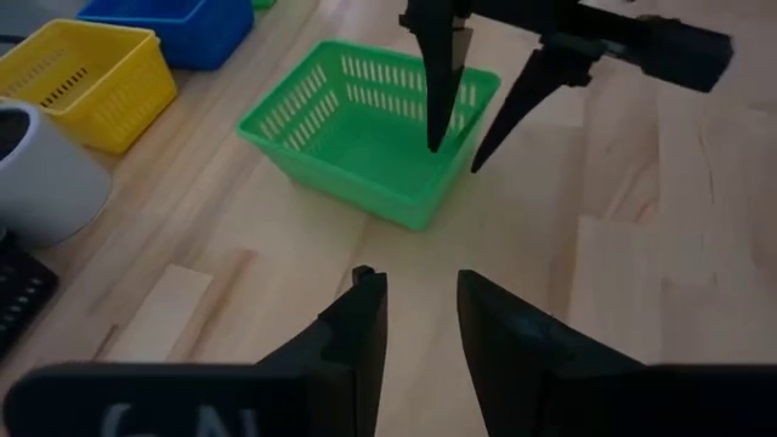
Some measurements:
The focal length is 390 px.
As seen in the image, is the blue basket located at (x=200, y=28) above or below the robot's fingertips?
above
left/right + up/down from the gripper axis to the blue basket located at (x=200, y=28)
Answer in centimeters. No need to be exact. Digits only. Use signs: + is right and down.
(-20, -10)
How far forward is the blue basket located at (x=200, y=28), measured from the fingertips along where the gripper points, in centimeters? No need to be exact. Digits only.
33
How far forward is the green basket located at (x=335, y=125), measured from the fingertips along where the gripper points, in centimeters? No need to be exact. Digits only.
25
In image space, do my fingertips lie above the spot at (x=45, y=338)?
yes
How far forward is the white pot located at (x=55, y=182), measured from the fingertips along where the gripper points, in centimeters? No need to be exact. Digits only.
19
